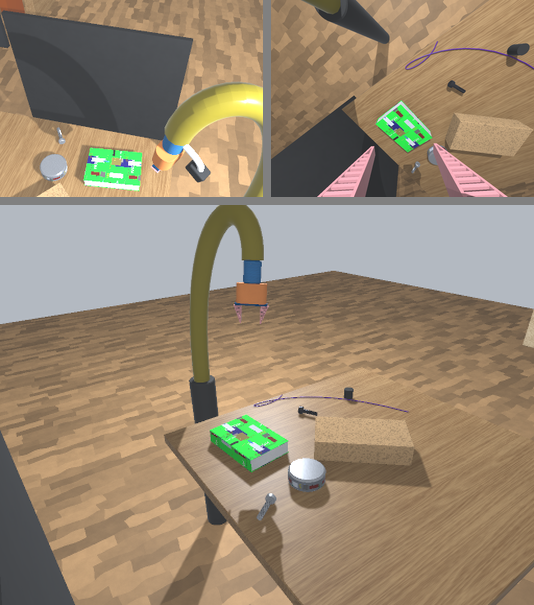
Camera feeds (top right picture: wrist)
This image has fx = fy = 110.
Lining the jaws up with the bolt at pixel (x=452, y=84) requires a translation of 159 millimetres to the right and 25 millimetres up.
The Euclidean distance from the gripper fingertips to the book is 291 millimetres.
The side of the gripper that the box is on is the right.
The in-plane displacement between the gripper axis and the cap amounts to 303 millimetres to the right and 119 millimetres up.
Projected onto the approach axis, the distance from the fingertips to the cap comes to 209 millimetres.
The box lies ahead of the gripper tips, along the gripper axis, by 223 millimetres.
